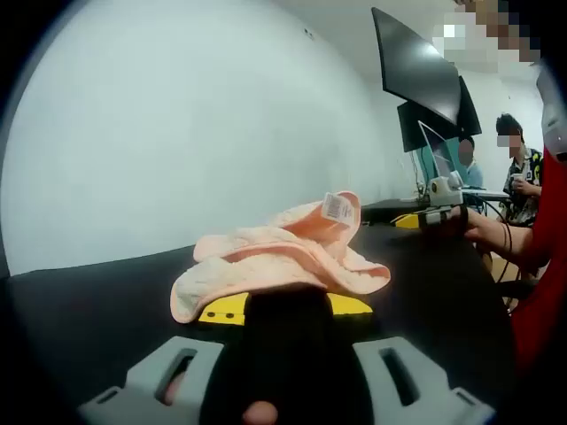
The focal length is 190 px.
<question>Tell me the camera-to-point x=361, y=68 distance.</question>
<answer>about 183.4 cm</answer>
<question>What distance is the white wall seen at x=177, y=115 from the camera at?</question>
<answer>about 46.7 cm</answer>
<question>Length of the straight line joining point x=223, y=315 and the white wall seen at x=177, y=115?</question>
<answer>about 62.0 cm</answer>
